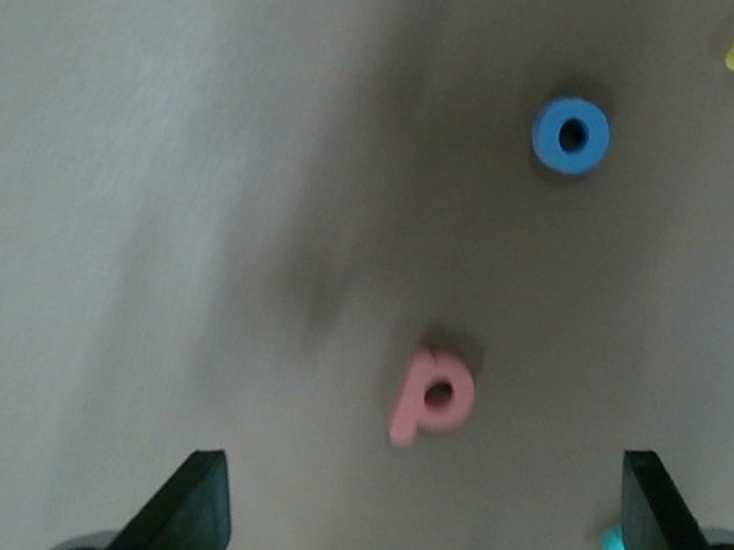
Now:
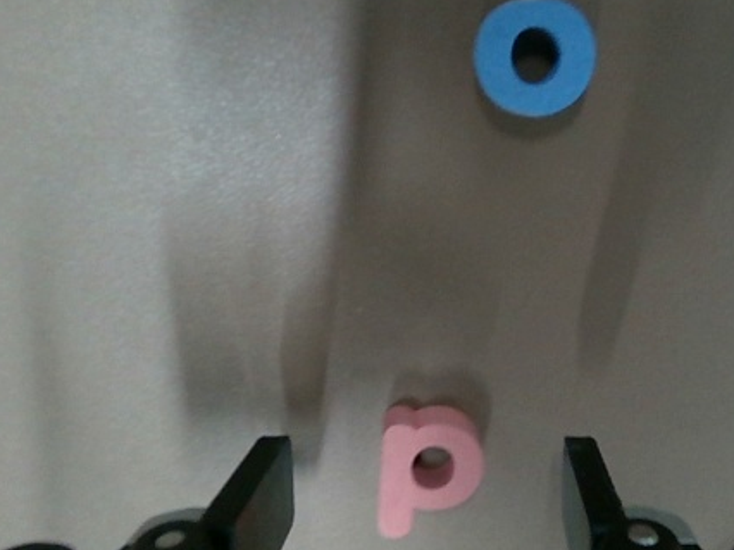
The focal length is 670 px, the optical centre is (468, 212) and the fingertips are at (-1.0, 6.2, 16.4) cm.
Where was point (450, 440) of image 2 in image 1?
[456, 378]
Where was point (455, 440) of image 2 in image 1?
[458, 381]
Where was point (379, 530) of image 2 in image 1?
[390, 437]
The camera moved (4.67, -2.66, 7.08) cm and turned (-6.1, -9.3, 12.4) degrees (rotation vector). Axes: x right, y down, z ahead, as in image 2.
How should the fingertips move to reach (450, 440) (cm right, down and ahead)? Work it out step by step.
In image 1: (456, 378)
Lens distortion: small
Without the rotation = (456, 378) rotated by (6.1, 9.3, -12.4) degrees = (592, 293)
Shift in y = 293 - 440 = -147 px
Pixels from centre = 293 - 212 = 81 px
Depth = (focal length × move down - pixels from centre × move ahead) / shift = (670 × (-2.66) - 81 × 7.08) / (-147) = (-1782.2 - 573.48) / (-147) = -2355.68 / (-147) = 16.0 cm
Right of the camera = (x - centre x) × depth / focal length = (450 - 468) × 16.0 / 670 = -0.4 cm
Down from the camera = (y - centre y) × depth / focal length = (440 - 212) × 16.0 / 670 = 5.4 cm
From the fingertips = (right, down, depth) - fingertips = (-0.4, 5.4, 16.0) - (-1.0, 6.2, 16.4) = (0.6, -0.8, -0.4) cm
If I closed now, would that point be between the fingertips? yes
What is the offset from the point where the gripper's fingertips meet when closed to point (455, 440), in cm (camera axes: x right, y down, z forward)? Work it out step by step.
In image 1: (458, 381)
Lens distortion: small
Without the rotation = (458, 381) rotated by (6.1, 9.3, -12.4) degrees = (595, 296)
Shift in y = 296 - 440 = -144 px
Pixels from centre = 296 - 212 = 84 px
Depth = (focal length × move down - pixels from centre × move ahead) / shift = (670 × (-2.66) - 84 × 7.08) / (-144) = (-1782.2 - 594.72) / (-144) = -2376.92 / (-144) = 16.5 cm
Right of the camera = (x - centre x) × depth / focal length = (455 - 468) × 16.5 / 670 = -0.3 cm
Down from the camera = (y - centre y) × depth / focal length = (440 - 212) × 16.5 / 670 = 5.6 cm
From the fingertips = (right, down, depth) - fingertips = (-0.3, 5.6, 16.5) - (-1.0, 6.2, 16.4) = (0.7, -0.6, 0.1) cm
If I closed now, would that point be between the fingertips? yes
